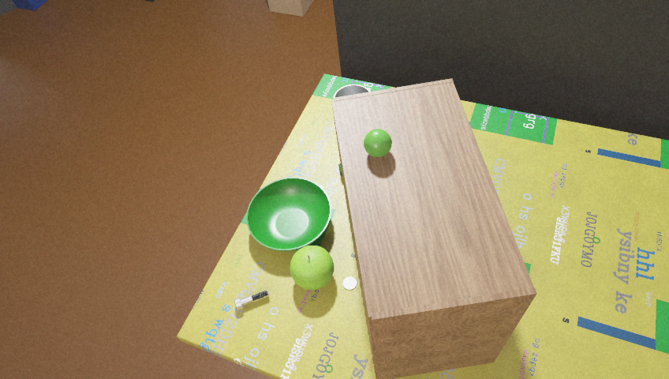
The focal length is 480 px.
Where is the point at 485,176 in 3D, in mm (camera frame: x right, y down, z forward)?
(204, -18, 648)

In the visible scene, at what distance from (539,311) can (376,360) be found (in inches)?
12.79

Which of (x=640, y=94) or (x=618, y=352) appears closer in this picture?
(x=618, y=352)

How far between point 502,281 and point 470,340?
0.487 feet

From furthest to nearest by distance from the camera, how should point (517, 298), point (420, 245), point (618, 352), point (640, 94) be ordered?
1. point (640, 94)
2. point (618, 352)
3. point (420, 245)
4. point (517, 298)

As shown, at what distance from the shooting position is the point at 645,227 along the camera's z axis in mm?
896

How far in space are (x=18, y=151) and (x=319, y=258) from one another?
7.322 feet

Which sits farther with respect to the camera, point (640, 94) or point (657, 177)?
point (640, 94)

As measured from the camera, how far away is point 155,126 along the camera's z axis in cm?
241.5

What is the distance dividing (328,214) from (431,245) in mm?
369

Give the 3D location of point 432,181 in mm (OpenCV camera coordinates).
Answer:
(134, -10, 652)

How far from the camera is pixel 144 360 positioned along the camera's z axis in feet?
5.71

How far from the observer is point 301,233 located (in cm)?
95.8

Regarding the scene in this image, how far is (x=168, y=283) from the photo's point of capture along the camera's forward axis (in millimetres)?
1908

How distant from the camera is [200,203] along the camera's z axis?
2.12 metres

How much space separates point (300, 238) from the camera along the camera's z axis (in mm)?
950

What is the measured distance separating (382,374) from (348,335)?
0.10m

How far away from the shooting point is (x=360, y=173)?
26.48 inches

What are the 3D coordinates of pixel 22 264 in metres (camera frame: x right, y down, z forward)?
(-1.320, 0.315, 2.028)

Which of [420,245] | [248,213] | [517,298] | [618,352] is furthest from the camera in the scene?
[248,213]

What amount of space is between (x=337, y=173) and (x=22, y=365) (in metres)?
1.54

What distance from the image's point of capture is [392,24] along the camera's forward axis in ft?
3.86
